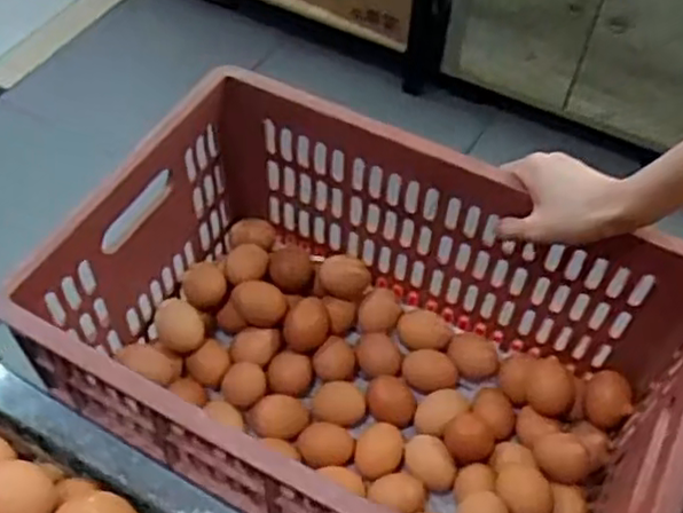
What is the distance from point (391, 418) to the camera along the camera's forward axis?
72.8 cm

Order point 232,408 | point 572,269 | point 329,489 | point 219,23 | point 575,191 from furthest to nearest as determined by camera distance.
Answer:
point 219,23, point 232,408, point 572,269, point 575,191, point 329,489

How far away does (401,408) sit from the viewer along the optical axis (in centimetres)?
72.4

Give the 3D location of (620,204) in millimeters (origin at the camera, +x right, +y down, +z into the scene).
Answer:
(197, -36, 540)

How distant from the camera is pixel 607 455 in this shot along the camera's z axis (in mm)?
684

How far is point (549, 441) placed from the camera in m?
0.668

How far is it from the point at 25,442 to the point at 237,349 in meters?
0.267

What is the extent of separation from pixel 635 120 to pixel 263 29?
3.177 feet

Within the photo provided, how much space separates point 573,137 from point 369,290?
1077mm

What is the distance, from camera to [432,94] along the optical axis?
1.856 m

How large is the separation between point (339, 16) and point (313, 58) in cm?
18.0

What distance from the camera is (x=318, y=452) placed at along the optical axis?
2.248 ft

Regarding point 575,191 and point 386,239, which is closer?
point 575,191

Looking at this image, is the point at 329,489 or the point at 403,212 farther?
the point at 403,212

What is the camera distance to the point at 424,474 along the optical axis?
2.240 feet

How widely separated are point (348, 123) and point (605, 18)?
1003mm

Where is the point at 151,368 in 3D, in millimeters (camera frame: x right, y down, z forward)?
(-174, 103, 697)

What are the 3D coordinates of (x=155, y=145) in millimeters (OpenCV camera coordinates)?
(-155, -92, 636)

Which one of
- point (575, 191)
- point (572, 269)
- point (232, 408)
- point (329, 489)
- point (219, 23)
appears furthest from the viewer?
point (219, 23)

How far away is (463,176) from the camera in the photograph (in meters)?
0.623

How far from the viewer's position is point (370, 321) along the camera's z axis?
0.788m

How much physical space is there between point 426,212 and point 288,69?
1455 mm

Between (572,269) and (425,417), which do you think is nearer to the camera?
(572,269)
